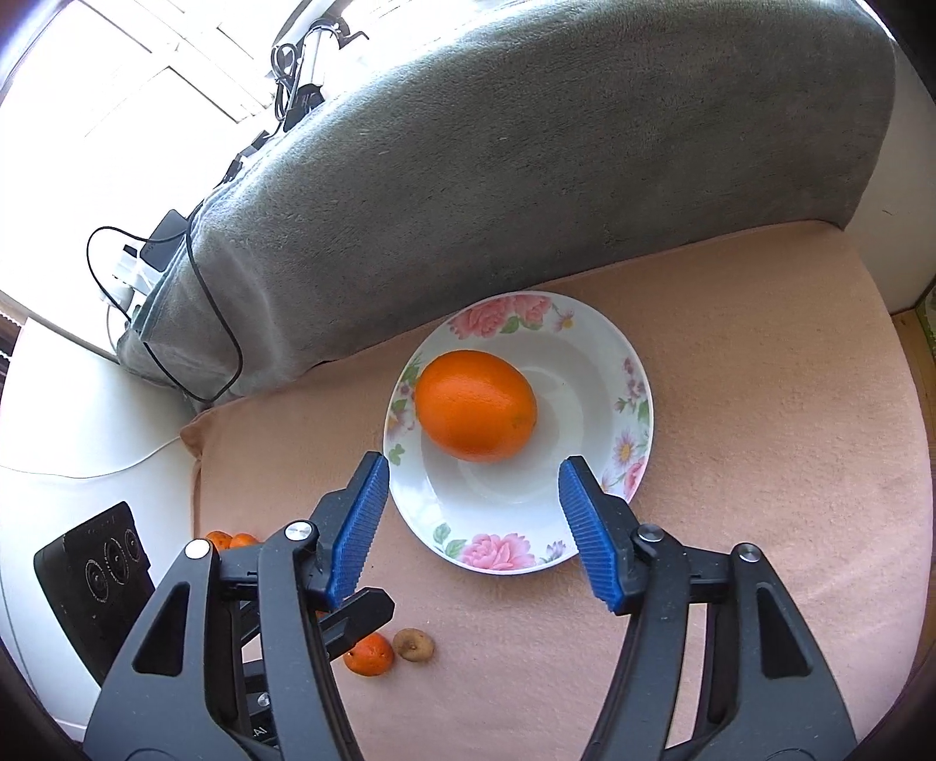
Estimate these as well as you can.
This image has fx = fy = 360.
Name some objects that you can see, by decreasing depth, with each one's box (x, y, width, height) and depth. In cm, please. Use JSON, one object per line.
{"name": "large orange fruit", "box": [205, 530, 27, 21], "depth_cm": 31.8}
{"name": "white floral plate", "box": [383, 292, 270, 283], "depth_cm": 21.2}
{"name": "large orange fruit", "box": [414, 350, 123, 112], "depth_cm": 19.1}
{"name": "brown kiwi", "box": [393, 628, 42, 35], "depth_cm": 19.1}
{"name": "gray towel", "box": [118, 0, 776, 401], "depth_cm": 14.3}

